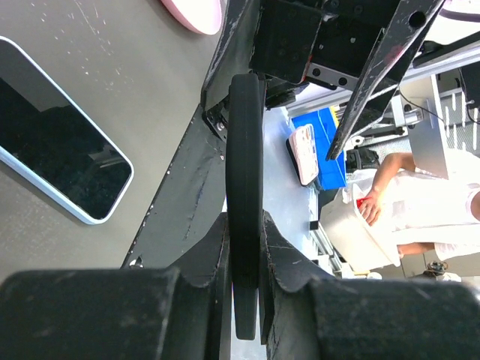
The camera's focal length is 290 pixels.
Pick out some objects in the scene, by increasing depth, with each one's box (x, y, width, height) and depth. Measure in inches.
- light blue smartphone: [0, 36, 134, 188], 8.9 in
- pink bowl: [161, 0, 62, 35], 19.6 in
- pink smartphone: [289, 124, 30, 62], 31.5 in

